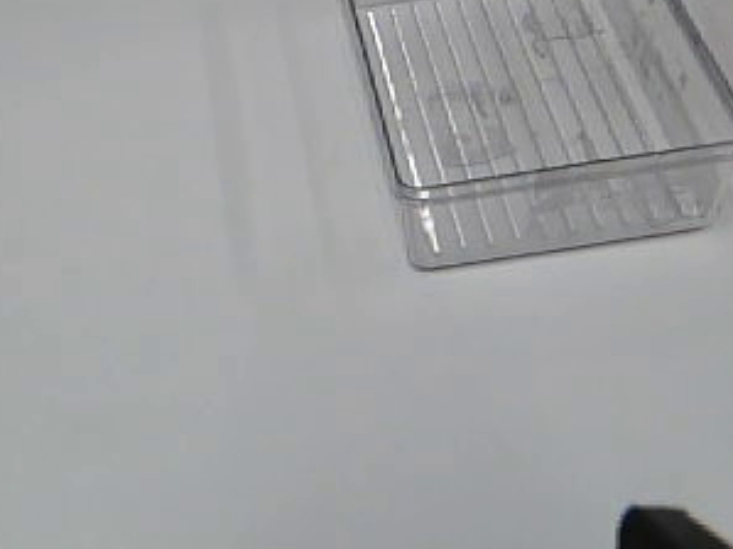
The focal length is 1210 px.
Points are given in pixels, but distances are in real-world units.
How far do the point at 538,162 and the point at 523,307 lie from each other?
0.259 feet

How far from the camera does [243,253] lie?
19.14 inches

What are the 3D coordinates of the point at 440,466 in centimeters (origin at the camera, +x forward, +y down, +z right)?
(41.8, 6.6, 2.5)

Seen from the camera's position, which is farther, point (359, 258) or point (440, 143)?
point (440, 143)

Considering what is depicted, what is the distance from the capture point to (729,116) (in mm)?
464

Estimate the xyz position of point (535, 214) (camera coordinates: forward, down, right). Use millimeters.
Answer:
(462, -23, 64)

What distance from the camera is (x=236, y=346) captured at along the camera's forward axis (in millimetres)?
454

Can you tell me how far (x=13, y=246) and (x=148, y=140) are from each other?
79 millimetres

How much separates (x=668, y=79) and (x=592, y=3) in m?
0.08

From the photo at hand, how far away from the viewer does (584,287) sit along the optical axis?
470mm

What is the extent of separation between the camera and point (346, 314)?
464 millimetres

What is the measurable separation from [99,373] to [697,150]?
0.23 metres

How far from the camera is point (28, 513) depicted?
1.339ft

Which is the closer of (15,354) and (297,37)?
(15,354)

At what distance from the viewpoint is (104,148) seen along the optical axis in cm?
53.0

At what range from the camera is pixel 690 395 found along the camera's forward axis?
0.44m

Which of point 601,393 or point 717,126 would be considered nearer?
point 601,393
